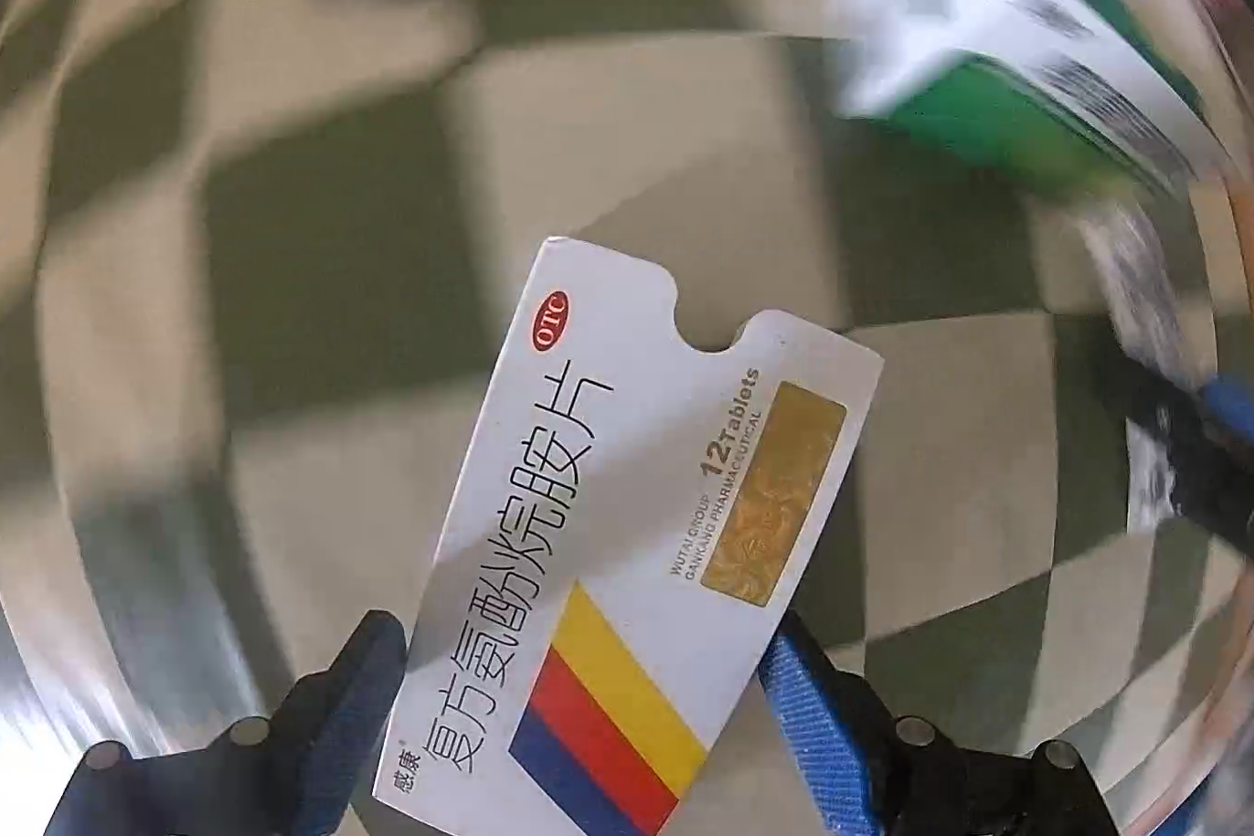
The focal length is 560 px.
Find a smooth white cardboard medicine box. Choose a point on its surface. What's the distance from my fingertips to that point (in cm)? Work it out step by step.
Where the fingertips would meet: pixel (579, 614), depth: about 13.1 cm
Smooth white cardboard medicine box: pixel (621, 568), depth: about 10.5 cm
Ahead = object depth - fingertip depth = 10.5 - 13.1 = -2.6 cm
Right of the fingertips: about 0.8 cm
Down from the fingertips: about -1.6 cm
Total distance = sqrt(ahead^2 + right^2 + down^2) = sqrt((-2.6)^2 + 0.8^2 + (-1.6)^2) = 3.2 cm
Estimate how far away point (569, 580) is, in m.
0.105
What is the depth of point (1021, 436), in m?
0.118
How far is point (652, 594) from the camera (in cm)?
10.5
